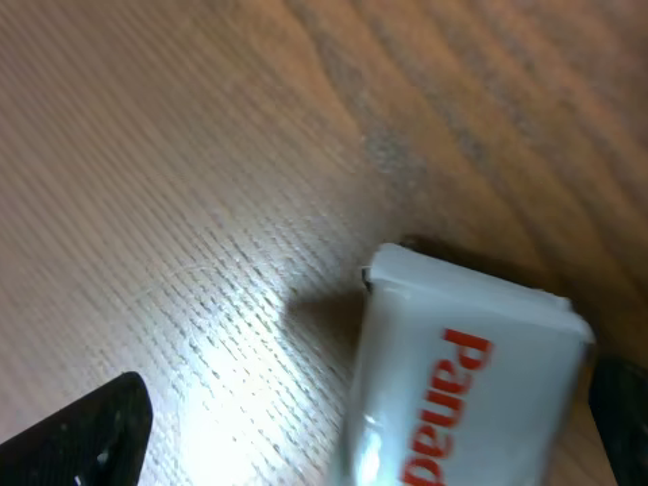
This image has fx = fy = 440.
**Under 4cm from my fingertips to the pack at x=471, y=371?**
Yep.

